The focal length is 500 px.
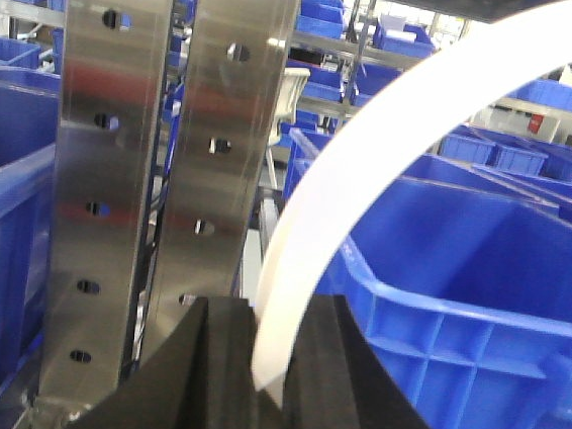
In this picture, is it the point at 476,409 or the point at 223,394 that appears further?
the point at 476,409

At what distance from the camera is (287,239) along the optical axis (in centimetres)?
9.6

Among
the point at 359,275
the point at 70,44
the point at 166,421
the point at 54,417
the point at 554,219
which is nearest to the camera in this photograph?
the point at 166,421

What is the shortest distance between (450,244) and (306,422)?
658 mm

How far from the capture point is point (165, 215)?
0.267 m

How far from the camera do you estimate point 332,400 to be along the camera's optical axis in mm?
76

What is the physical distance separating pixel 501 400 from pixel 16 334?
29.0 cm

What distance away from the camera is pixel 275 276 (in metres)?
0.096

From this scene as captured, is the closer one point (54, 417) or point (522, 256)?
point (54, 417)

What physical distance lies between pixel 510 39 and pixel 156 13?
0.170 m

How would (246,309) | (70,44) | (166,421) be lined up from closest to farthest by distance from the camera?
(166,421)
(246,309)
(70,44)

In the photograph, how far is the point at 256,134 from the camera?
24.9 cm

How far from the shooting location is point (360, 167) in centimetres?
8.8

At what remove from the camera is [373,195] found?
8.6 cm

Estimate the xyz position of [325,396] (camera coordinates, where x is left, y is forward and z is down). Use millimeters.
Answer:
(-6, 77, 27)

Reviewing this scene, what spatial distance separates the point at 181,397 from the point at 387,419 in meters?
0.031

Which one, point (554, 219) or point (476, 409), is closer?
point (476, 409)

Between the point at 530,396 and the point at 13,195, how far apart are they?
0.937 ft

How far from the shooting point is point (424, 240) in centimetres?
69.0

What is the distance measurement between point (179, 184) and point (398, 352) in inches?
5.47

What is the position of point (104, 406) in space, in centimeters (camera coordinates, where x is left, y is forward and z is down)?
(2.6, 7.4, 2.8)

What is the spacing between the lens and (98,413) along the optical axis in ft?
0.235

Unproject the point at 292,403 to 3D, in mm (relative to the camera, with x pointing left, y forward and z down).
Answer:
(-1, 81, 30)
